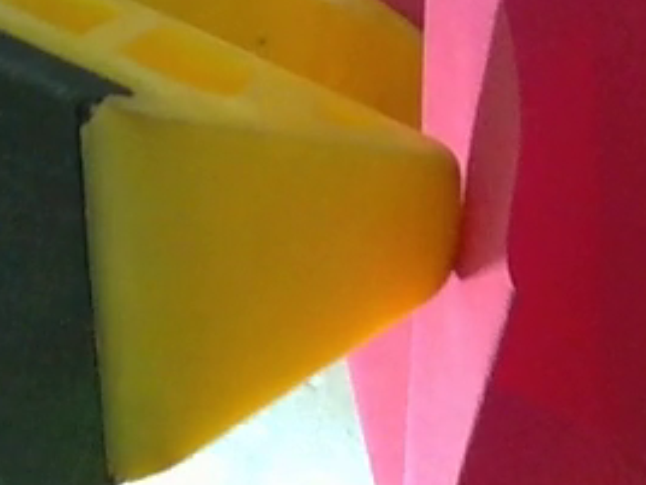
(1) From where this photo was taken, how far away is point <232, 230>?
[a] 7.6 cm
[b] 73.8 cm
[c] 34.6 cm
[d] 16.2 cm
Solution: a
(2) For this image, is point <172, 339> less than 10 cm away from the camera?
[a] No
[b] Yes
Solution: b
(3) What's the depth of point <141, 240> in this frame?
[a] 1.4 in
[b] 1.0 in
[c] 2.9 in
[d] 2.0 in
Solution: c
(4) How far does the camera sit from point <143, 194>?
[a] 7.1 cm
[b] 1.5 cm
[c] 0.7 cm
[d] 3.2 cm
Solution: a
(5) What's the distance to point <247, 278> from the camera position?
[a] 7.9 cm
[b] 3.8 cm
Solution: a
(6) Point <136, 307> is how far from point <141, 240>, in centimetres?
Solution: 0.6 cm.
